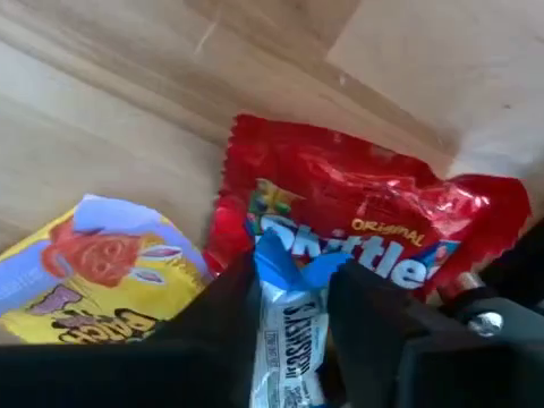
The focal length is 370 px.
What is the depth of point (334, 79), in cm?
8.9
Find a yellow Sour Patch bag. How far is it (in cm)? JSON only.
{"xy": [87, 285], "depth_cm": 10.0}
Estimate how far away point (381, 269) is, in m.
0.100
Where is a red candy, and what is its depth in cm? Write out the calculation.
Position in the image: (349, 197)
Edges: (220, 192), (514, 239)
Span in the image = sqrt((514 - 220)^2 + (239 - 192)^2) = 298 px
Physical span: about 7.9 cm
Depth = focal length * physical span / span in the image = 370 * 7.9 / 298 = 9.8 cm
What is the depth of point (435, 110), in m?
0.094
